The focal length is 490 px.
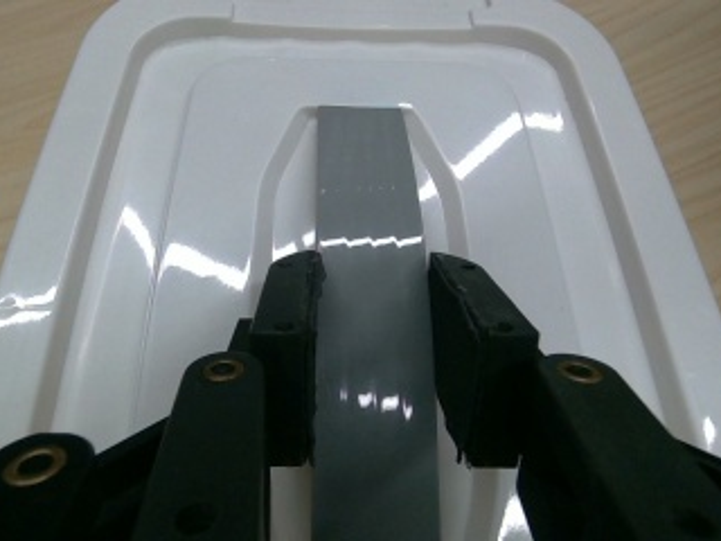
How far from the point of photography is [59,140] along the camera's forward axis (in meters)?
0.12

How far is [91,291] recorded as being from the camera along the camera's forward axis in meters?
0.10

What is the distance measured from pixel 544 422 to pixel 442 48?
13.5 cm

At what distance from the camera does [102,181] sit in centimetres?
11.5

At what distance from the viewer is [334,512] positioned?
8.0 centimetres

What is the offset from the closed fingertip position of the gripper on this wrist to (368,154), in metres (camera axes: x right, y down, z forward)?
(-0.001, -0.035, 0.008)

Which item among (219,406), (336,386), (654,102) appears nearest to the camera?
(219,406)

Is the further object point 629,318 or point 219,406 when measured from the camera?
point 629,318

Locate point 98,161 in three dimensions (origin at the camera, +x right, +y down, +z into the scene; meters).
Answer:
(-0.064, -0.027, 0.114)

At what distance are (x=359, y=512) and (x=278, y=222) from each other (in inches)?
2.69

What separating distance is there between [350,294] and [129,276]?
0.05 m

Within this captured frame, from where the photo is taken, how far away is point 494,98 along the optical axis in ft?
0.50

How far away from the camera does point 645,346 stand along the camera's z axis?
10.6 cm

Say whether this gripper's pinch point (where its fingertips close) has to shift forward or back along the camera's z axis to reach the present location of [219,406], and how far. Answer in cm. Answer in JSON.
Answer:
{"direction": "back", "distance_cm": 5.3}

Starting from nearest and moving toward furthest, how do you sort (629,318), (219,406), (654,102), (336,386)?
(219,406)
(336,386)
(629,318)
(654,102)

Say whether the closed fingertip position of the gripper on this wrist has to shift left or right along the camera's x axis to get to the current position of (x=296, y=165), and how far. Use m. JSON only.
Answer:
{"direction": "left", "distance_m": 0.021}

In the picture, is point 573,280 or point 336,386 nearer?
point 336,386

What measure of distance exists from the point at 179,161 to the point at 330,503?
93 millimetres

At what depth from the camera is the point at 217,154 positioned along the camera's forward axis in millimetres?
130

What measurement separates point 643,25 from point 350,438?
28.9 centimetres

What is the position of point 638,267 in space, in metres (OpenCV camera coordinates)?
(0.062, -0.001, 0.112)

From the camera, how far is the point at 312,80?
14.9cm

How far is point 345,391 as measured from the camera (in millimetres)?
89

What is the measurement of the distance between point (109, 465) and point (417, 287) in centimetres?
6.5

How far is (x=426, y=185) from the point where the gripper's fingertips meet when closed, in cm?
3.5

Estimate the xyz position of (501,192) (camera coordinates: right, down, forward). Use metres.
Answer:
(0.037, -0.020, 0.131)

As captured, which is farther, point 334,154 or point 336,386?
point 334,154
